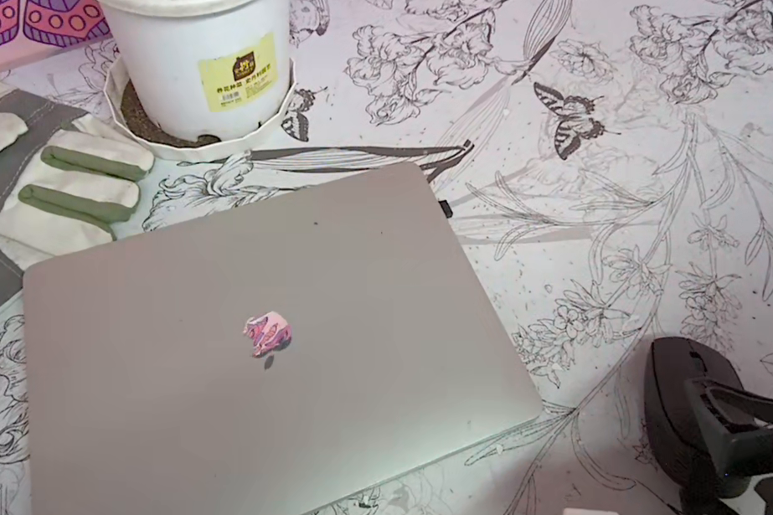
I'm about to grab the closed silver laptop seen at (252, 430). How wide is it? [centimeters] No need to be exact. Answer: Approximately 21 cm.
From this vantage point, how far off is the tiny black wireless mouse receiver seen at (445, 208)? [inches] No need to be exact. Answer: Approximately 17 in.
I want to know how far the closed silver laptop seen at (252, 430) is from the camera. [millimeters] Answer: Approximately 347 mm.
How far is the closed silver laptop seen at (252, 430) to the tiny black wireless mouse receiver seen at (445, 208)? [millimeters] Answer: Approximately 211 mm.
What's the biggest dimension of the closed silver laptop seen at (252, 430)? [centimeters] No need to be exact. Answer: Approximately 30 cm.
